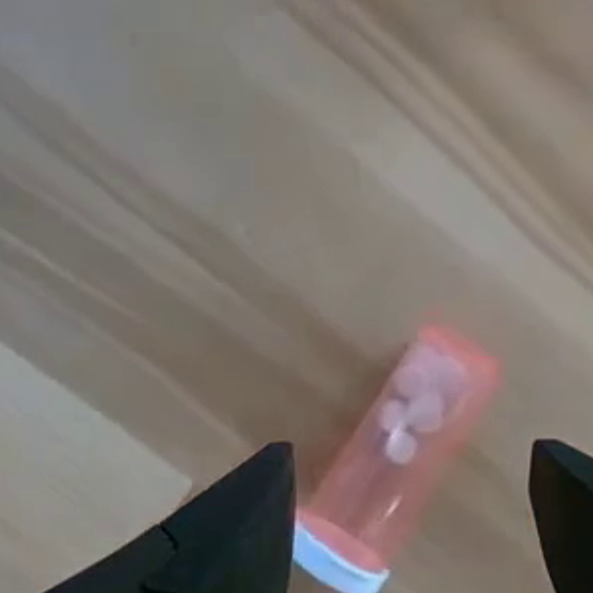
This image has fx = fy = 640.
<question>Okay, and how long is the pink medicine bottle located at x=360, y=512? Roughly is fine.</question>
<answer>7 cm</answer>
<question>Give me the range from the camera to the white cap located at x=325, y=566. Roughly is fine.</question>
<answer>15 cm</answer>
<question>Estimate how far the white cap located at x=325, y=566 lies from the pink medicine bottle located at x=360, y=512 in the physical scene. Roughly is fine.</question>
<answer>2 cm</answer>
